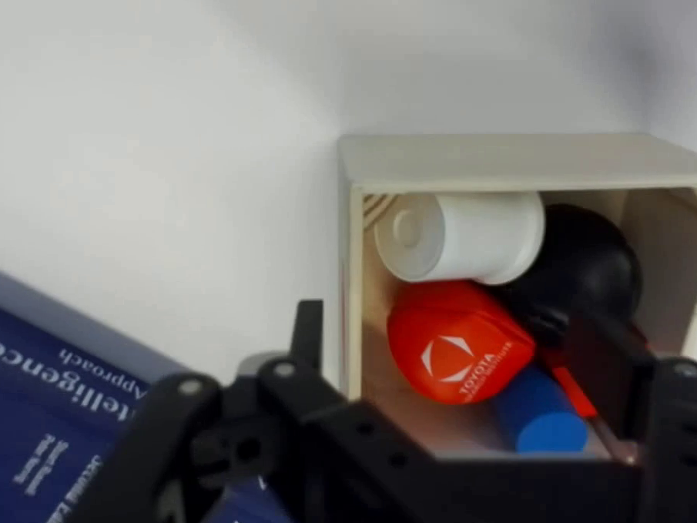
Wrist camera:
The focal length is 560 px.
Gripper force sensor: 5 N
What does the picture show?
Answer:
A black gripper is over a light-coloured open box holding white, black, red and blue objects, with a dark blue book beside it on a white surface.
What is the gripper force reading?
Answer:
5 N
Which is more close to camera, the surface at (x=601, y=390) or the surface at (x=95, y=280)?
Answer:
surface at (x=601, y=390)
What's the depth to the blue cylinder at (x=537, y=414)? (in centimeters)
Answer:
22.2
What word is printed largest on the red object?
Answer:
TOYOTA
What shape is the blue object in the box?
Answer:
A cylinder
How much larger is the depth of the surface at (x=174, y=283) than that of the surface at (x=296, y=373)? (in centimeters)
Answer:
13.1
